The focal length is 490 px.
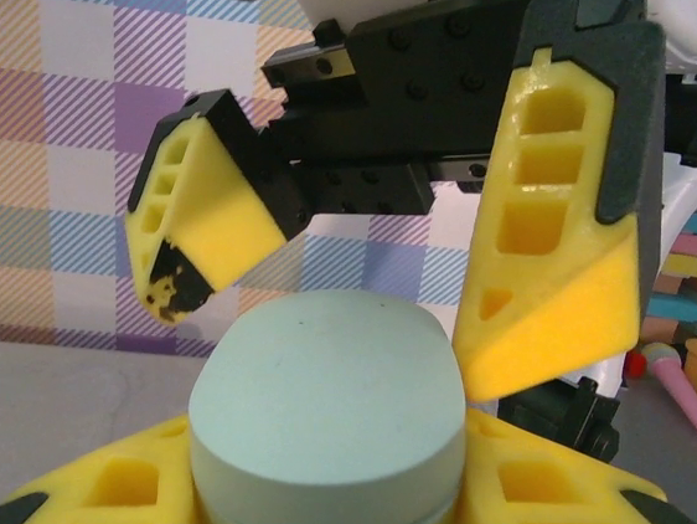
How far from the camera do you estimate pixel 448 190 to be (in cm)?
68.9

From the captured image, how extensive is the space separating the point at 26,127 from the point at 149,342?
33.5cm

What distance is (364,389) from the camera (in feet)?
0.221

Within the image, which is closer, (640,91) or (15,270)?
(640,91)

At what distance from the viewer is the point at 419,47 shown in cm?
12.7

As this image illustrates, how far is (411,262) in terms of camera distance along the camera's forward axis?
716 millimetres

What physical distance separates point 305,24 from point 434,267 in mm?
375

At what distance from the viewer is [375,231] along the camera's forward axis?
0.697m

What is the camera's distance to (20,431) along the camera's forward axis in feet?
1.521

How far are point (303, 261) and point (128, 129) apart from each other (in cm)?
29.2

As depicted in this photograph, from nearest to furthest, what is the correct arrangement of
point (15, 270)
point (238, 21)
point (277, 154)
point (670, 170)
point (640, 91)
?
point (640, 91) → point (277, 154) → point (670, 170) → point (238, 21) → point (15, 270)

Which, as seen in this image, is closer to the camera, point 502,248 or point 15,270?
point 502,248

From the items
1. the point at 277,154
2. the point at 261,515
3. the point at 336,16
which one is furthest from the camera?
the point at 277,154

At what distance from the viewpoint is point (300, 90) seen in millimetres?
168

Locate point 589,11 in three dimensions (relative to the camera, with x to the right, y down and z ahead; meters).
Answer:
(0.046, -0.048, 0.094)

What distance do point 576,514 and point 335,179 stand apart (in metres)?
0.140

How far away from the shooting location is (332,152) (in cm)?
17.2

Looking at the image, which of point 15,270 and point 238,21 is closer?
point 238,21

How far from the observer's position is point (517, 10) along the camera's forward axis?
110 mm

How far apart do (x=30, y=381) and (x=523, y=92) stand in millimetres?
624

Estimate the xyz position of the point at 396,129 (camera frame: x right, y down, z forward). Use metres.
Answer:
(0.015, -0.041, 0.151)

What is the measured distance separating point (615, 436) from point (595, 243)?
1.238ft

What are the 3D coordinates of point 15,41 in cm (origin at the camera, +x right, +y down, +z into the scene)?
(-41.1, -27.2, 57.4)
